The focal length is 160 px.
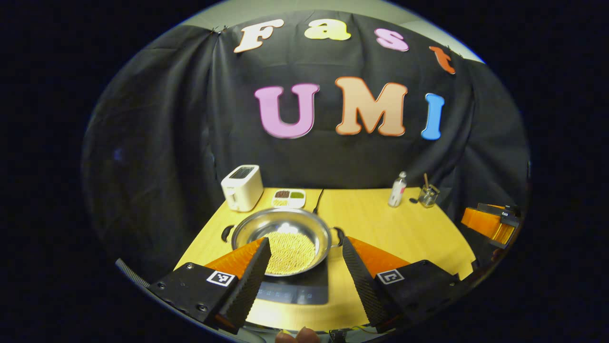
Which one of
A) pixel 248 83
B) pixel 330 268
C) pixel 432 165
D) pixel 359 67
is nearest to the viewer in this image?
pixel 330 268

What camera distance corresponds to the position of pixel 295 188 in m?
0.85

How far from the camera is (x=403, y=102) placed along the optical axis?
1.709ft

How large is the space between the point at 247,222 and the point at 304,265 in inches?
8.72

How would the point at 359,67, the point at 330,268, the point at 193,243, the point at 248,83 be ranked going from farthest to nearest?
1. the point at 248,83
2. the point at 359,67
3. the point at 193,243
4. the point at 330,268

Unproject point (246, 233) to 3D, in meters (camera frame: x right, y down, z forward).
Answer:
(-0.179, 0.205, 0.410)

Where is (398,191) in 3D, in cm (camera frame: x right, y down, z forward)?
(41.5, 8.3, 58.0)

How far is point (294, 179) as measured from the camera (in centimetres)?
81.6

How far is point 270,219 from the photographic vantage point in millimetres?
469

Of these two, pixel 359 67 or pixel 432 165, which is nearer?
pixel 359 67

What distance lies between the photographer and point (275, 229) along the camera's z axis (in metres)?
0.47

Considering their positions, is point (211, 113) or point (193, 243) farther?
point (211, 113)

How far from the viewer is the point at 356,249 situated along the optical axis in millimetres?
107

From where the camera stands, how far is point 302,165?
767 mm

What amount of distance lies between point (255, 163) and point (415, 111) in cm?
89.0

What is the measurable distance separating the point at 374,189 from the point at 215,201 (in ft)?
3.25

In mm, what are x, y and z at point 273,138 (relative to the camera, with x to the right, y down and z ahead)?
(-153, -201, 709)

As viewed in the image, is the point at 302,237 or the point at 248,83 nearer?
the point at 302,237

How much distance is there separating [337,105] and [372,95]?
17.2 cm

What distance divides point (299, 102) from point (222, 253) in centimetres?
75.1

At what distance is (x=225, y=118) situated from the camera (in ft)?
2.22

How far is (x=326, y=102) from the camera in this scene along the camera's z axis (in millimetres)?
589

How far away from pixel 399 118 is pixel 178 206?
3.983 ft
